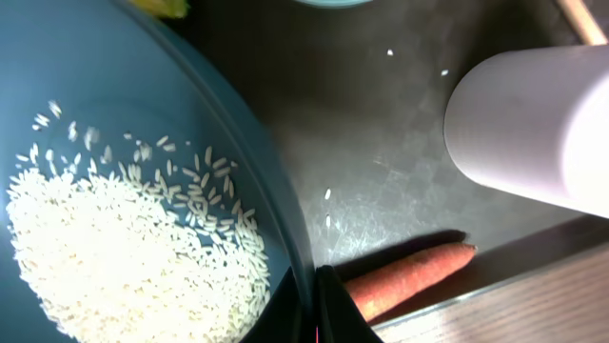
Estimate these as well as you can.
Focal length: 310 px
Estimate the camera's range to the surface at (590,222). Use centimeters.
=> 18.2 cm
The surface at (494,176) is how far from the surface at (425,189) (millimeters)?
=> 42 mm
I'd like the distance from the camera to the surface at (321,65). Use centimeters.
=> 17.4 cm
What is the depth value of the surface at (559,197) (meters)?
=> 0.112 m
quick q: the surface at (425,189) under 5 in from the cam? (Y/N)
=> N
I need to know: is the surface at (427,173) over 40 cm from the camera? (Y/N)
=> N
